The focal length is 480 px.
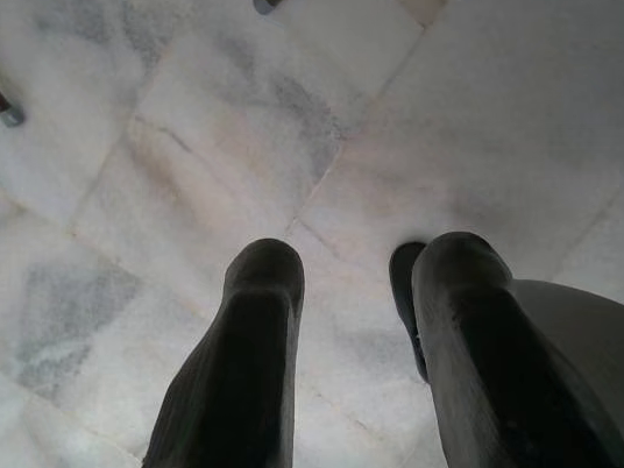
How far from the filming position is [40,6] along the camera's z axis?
2.045 feet

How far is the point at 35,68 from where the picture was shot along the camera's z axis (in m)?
0.628

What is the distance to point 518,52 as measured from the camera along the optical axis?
54.5cm

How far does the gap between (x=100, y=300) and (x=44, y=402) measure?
169 millimetres

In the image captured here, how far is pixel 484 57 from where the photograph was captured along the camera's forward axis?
550 mm

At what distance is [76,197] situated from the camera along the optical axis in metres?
0.632

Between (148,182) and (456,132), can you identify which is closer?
(456,132)

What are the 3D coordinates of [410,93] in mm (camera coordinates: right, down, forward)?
(117, -167, 564)

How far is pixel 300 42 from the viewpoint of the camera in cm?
58.0

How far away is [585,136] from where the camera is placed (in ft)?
1.771

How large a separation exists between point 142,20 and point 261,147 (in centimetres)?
22.1

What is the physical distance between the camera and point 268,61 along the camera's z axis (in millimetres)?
587

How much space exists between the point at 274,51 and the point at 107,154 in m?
0.251

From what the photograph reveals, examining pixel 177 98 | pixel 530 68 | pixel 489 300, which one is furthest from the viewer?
pixel 177 98

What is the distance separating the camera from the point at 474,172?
559mm

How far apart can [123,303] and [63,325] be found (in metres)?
0.094

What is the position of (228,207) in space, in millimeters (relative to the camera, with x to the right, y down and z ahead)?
(-105, -33, 604)

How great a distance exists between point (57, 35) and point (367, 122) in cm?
41.6

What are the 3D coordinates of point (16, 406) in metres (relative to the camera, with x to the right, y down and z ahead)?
(-0.410, 0.241, 0.664)

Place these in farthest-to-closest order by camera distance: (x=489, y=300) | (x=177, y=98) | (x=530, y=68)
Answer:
(x=177, y=98), (x=530, y=68), (x=489, y=300)

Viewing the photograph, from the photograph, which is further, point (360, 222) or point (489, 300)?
point (360, 222)

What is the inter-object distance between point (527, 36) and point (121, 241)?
559 mm

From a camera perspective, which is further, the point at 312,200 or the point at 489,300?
the point at 312,200
